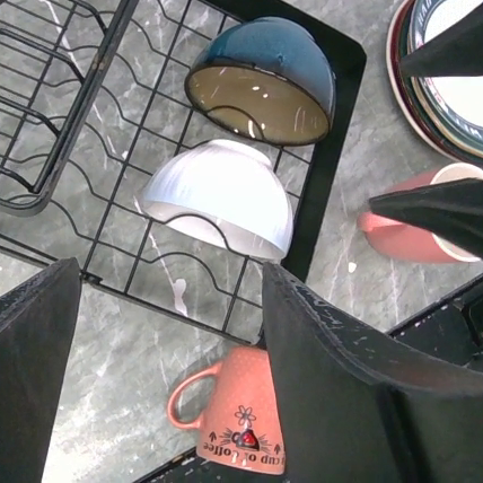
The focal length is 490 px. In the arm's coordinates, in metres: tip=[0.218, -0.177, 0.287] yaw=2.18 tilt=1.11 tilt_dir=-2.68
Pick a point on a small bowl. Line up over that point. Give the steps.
Small bowl: pixel (258, 82)
Where the gripper would land: (87, 299)
Offset right in the image ≈ 0.106 m
Offset up in the image ≈ 0.158 m
Image right, in the arm's axes = (cos(yaw), sin(yaw)) = (cos(2.18), sin(2.18)) = (-0.572, 0.820)
Image up, in the arm's axes = (-sin(yaw), cos(yaw)) = (-0.820, -0.572)
Move = offset right × image right + offset up × image up = 0.106 × (-0.572, 0.820) + 0.158 × (-0.820, -0.572) = (-0.190, -0.003) m
Target = tip + move = (0.218, -0.177) + (-0.190, -0.003) = (0.028, -0.180) m
Length of the move = √((-0.190)² + (-0.003)²) = 0.190 m
Already lined up (within 0.02 m)? 0.190 ≥ 0.02, so no
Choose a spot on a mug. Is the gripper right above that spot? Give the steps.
Mug: pixel (238, 423)
Where the gripper would land: (87, 299)
Offset right in the image ≈ 0.112 m
Offset up in the image ≈ -0.091 m
Image right, in the arm's axes = (cos(yaw), sin(yaw)) = (cos(2.18), sin(2.18)) = (-0.572, 0.820)
Image up, in the arm's axes = (-sin(yaw), cos(yaw)) = (-0.820, -0.572)
Move = offset right × image right + offset up × image up = 0.112 × (-0.572, 0.820) + (-0.091) × (-0.820, -0.572) = (0.011, 0.144) m
Target = tip + move = (0.218, -0.177) + (0.011, 0.144) = (0.229, -0.033) m
Length of the move = √(0.011² + 0.144²) = 0.144 m
Lined up (within 0.02 m)? 0.144 ≥ 0.02, so no
